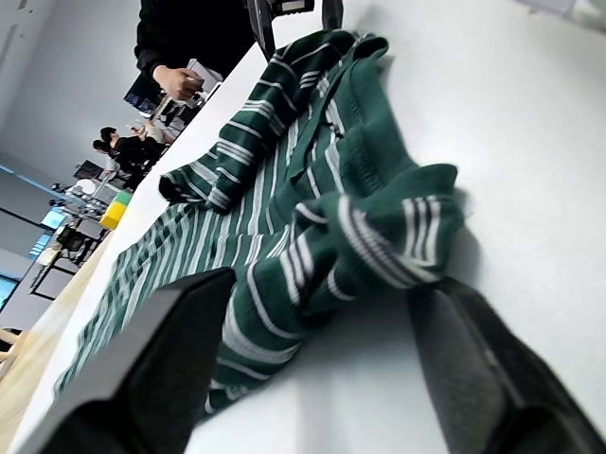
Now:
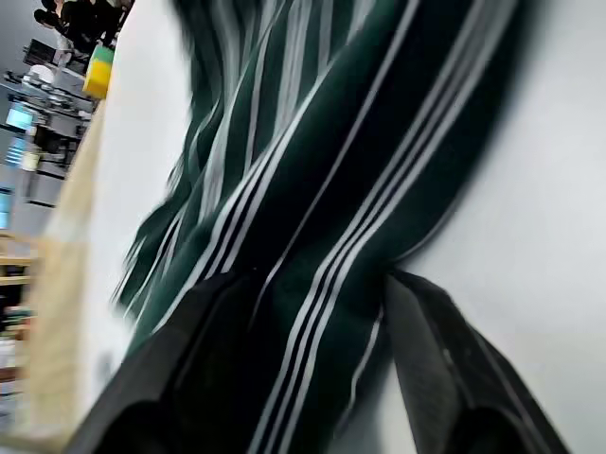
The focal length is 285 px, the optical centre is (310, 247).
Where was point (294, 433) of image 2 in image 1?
out of view
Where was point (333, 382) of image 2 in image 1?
out of view
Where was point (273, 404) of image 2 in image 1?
out of view
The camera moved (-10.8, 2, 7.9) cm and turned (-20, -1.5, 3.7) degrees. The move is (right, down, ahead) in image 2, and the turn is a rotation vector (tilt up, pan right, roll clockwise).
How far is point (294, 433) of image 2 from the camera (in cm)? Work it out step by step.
In image 1: out of view, so can't triangulate
Depth ≈ 8.5 cm
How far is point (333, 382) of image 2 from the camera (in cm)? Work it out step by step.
In image 1: out of view, so can't triangulate
Depth ≈ 8.6 cm
